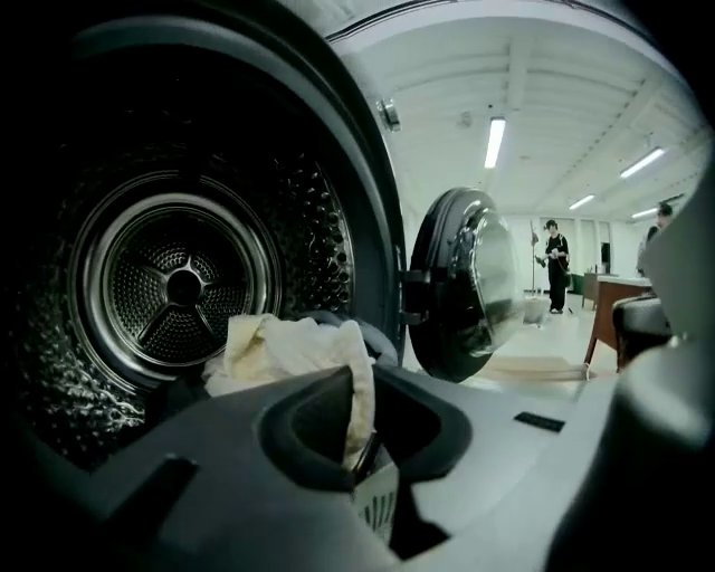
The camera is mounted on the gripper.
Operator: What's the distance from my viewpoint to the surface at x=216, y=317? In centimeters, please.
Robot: approx. 39.5 centimeters
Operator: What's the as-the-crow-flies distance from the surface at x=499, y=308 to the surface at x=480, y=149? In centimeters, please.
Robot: approx. 343.8 centimeters
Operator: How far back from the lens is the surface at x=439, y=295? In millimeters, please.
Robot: approx. 249 millimeters
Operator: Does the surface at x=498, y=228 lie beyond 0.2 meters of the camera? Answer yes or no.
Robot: yes
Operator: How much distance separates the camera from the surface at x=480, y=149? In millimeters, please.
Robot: approx. 1996 millimeters
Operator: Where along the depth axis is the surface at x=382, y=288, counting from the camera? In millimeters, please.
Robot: approx. 253 millimeters
